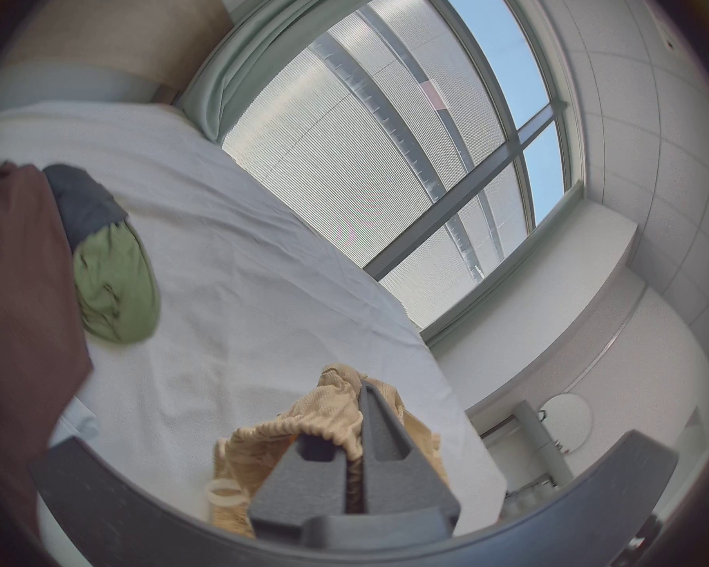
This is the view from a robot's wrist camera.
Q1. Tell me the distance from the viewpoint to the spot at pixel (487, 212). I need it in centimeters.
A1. 145.5 centimeters

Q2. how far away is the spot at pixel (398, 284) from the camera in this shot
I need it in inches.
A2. 63.3 inches

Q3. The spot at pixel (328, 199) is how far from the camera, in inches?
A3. 45.1 inches

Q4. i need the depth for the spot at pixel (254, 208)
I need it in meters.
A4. 0.601 meters

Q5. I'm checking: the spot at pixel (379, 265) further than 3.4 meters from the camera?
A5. no

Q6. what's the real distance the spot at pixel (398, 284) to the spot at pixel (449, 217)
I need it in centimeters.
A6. 63.9 centimeters

